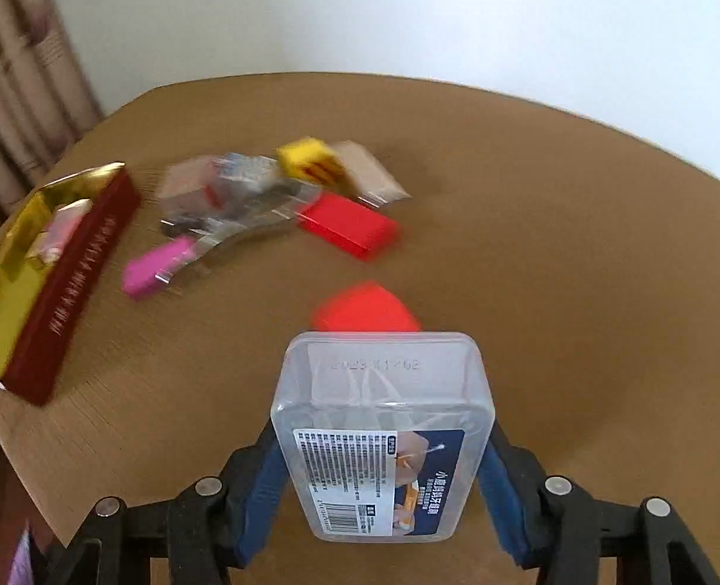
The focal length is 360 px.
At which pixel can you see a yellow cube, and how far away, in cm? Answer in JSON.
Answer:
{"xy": [307, 159], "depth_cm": 27.8}

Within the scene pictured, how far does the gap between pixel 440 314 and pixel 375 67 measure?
0.404 m

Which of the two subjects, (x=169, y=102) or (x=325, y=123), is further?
(x=169, y=102)

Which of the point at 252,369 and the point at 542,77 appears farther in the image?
the point at 542,77

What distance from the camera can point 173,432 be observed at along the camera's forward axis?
18.9 centimetres

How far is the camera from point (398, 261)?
255 mm

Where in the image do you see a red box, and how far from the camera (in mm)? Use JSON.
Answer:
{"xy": [352, 224], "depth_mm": 251}

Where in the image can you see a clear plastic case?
(380, 429)

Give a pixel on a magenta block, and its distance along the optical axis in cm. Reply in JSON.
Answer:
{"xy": [155, 269], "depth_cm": 24.5}

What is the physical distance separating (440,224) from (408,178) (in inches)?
2.58

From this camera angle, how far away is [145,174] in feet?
1.258

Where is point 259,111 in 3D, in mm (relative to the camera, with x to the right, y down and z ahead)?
(-136, -243, 431)

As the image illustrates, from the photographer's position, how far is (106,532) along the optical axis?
50mm

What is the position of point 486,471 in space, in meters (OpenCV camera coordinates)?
(0.034, 0.048, 0.085)

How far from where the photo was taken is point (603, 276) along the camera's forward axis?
232 millimetres

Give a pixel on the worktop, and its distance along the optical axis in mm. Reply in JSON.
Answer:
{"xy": [590, 275], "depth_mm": 233}

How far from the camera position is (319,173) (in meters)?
0.286

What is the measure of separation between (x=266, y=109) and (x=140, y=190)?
0.193 metres

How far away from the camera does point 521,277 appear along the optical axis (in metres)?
0.240

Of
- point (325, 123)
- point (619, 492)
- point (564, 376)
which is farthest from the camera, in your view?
point (325, 123)

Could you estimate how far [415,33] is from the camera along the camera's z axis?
0.384 metres

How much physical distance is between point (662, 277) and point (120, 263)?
0.475 meters
